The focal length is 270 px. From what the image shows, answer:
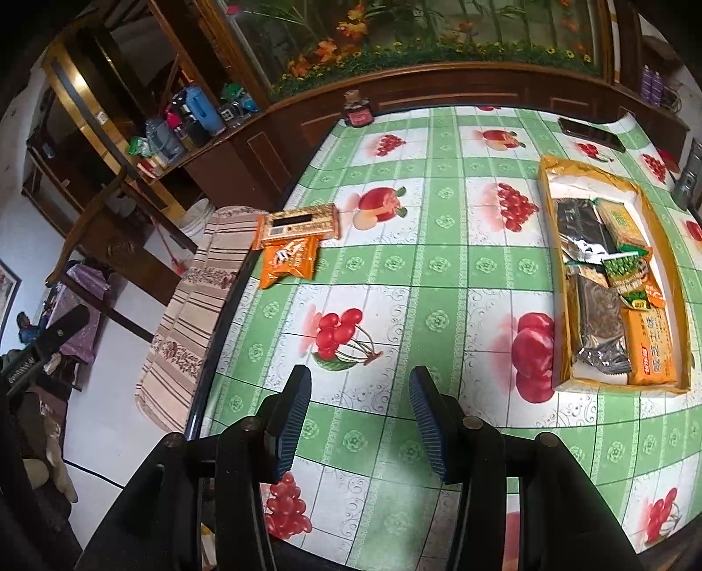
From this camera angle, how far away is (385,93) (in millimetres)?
956

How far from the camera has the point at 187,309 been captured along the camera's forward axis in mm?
688

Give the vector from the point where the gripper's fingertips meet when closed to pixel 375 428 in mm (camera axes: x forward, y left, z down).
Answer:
(90, -14, 74)

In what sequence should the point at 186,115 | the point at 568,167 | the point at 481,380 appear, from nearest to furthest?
the point at 481,380 → the point at 568,167 → the point at 186,115

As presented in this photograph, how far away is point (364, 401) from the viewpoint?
9.23 inches

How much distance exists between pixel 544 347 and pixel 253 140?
1489 mm

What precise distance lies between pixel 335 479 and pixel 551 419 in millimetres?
197

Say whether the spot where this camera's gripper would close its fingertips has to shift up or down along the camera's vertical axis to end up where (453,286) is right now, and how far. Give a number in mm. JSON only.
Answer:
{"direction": "up", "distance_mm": 53}

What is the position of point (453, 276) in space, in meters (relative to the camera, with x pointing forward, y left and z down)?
(0.272, -0.100, -0.028)

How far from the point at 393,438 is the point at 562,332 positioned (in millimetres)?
170

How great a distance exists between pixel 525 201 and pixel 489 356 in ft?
0.716

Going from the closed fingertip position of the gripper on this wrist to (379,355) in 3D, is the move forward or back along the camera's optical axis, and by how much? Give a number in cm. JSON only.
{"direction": "forward", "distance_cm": 12.3}

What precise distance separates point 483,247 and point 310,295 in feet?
0.683

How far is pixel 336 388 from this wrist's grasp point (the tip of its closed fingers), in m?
0.130

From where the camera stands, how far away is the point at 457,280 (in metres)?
0.268

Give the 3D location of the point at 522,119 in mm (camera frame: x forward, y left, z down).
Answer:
(393, -348, -387)

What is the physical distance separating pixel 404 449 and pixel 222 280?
690 mm

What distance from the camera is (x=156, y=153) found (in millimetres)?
1109

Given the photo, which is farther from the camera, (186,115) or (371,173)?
(186,115)

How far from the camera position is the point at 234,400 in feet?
0.902

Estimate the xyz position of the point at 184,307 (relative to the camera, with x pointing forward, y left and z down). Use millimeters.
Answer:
(697, 523, 14)

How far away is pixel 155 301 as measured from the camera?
1.824 metres

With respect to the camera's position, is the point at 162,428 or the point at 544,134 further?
the point at 162,428

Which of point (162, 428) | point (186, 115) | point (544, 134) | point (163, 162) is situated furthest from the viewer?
point (163, 162)

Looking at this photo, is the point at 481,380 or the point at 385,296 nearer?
the point at 481,380

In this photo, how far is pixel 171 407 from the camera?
0.554 metres

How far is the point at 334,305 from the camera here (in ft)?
0.981
